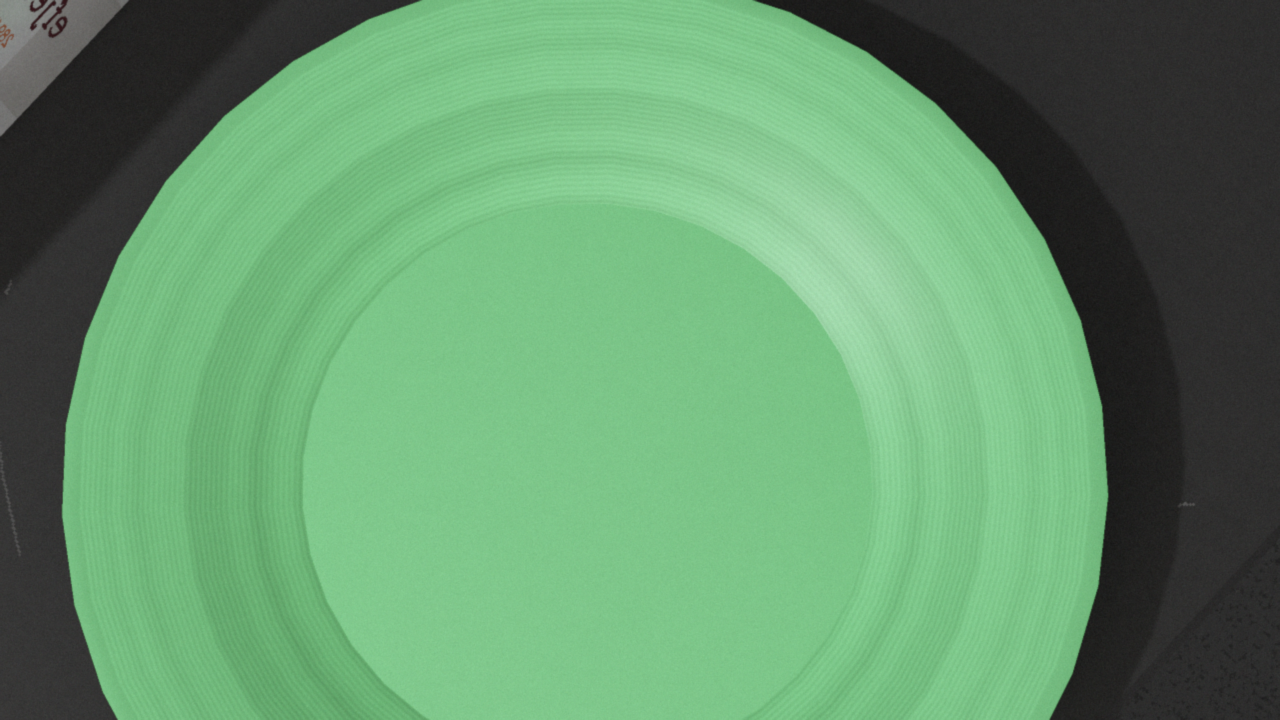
- Tell me the distance from the camera to the spot at pixel (x=383, y=613). (Unit: mm)
- 407 mm
- Depth of the spot at pixel (x=219, y=118) from the viewer in mm?
- 433 mm
- Estimate the true distance between the spot at pixel (x=219, y=118) and the spot at pixel (x=868, y=653). (Unit: mm)
- 168 mm
- ok so the spot at pixel (x=33, y=588) and the spot at pixel (x=1188, y=653), which one is further away from the camera in this shot
- The spot at pixel (x=1188, y=653)
- How far back from the lens is the spot at pixel (x=1019, y=497) in mm?
- 401 mm
